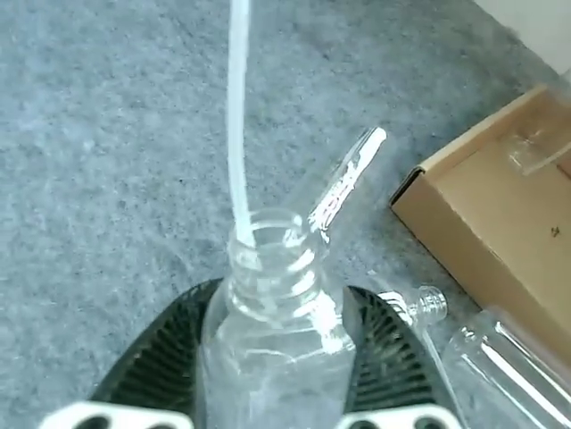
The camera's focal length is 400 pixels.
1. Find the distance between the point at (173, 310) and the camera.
4.1 in
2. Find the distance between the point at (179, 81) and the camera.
10.6 in
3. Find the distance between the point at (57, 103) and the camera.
9.4 in
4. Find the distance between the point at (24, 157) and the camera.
8.6 in
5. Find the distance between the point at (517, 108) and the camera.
10.9 in
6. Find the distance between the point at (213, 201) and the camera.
9.1 in
